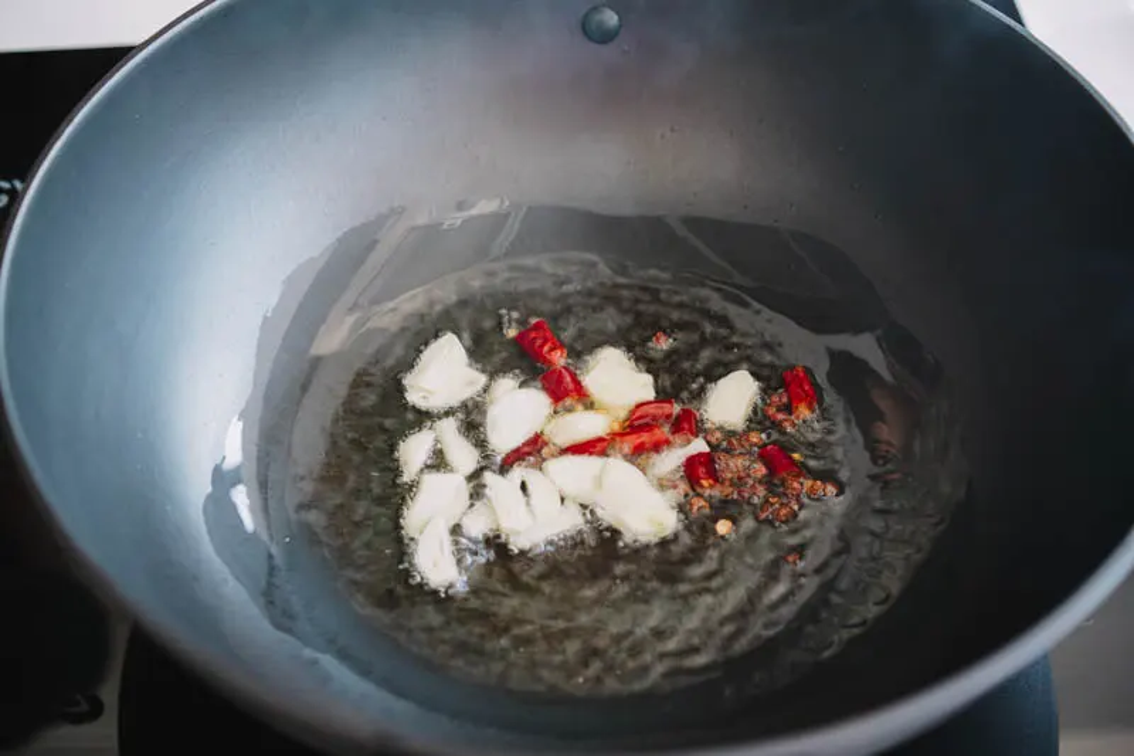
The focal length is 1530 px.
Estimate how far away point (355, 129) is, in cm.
41.5
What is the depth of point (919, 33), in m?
0.392
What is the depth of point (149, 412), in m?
0.360
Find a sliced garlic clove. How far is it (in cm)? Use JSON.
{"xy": [634, 504], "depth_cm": 36.5}
